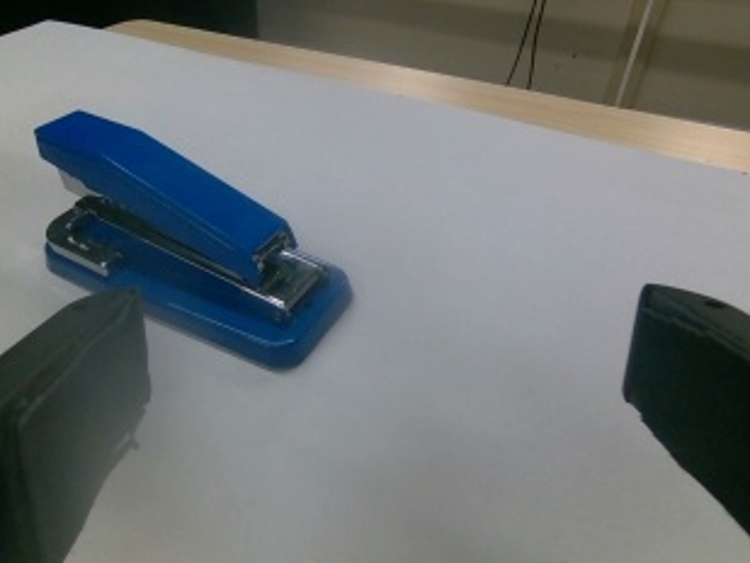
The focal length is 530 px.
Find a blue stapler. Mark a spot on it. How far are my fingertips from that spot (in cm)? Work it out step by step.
Where the fingertips would meet: at (380, 301), depth ≈ 11.2 cm
Blue stapler: at (163, 231), depth ≈ 19.6 cm
Ahead = object depth − fingertip depth = 19.6 − 11.2 = 8.4 cm
Right of the fingertips ≈ -7.4 cm
Down from the fingertips ≈ -2.1 cm
Total distance = √(ahead² + right² + down²) = √(8.4² + (-7.4)² + (-2.1)²) = 11.4 cm
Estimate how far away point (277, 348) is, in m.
0.180
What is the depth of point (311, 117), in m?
0.334
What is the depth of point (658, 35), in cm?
116.6
